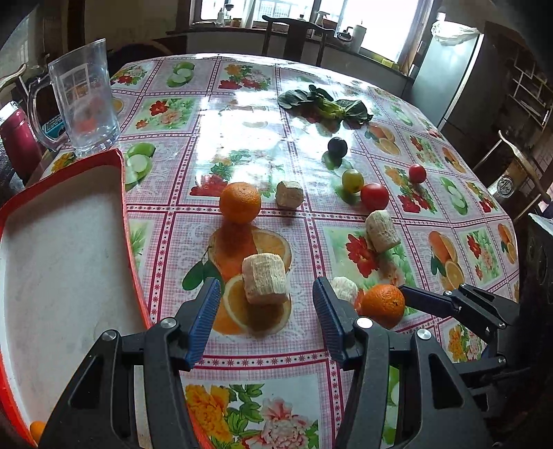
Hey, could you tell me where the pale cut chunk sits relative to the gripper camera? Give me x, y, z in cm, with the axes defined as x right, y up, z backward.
(0.0, -3.5, -12.7)
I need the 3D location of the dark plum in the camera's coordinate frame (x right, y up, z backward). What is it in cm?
(9.1, 10.4, -24.9)
